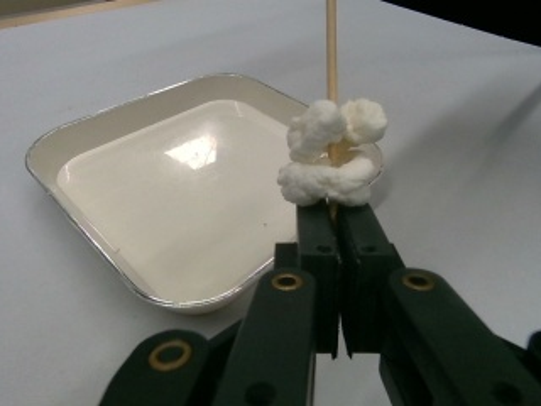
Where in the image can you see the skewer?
[332,51]

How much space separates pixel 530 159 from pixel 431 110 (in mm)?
78

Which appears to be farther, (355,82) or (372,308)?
(355,82)

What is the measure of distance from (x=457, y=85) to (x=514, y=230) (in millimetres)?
175

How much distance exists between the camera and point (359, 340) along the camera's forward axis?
75 millimetres

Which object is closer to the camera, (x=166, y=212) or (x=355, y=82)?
(x=166, y=212)

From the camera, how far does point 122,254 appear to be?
171mm

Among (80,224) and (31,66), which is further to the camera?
(31,66)

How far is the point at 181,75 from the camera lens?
305 millimetres

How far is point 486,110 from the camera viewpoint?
282mm

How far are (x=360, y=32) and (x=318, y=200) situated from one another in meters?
0.365

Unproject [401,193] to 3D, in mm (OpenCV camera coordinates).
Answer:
(76, -5, 208)

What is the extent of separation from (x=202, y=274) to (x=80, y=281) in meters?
0.052

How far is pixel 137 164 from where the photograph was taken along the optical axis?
216mm

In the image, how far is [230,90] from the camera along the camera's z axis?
10.63 inches

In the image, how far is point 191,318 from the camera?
0.493 ft

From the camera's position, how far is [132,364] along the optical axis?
2.20 inches

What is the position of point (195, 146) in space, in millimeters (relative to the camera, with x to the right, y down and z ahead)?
(-46, -35, 231)
